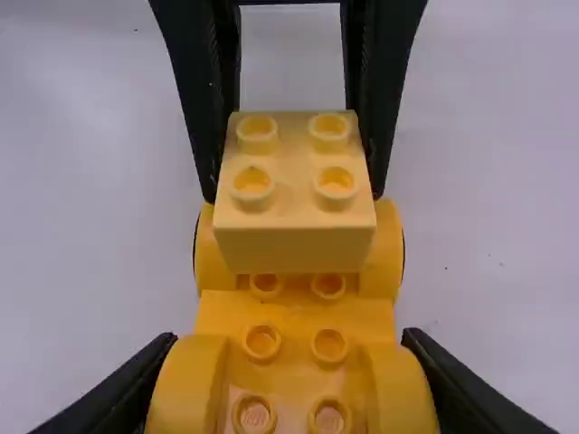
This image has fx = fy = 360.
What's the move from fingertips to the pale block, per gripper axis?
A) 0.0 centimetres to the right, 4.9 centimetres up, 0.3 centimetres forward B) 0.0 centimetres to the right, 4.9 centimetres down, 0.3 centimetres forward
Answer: A
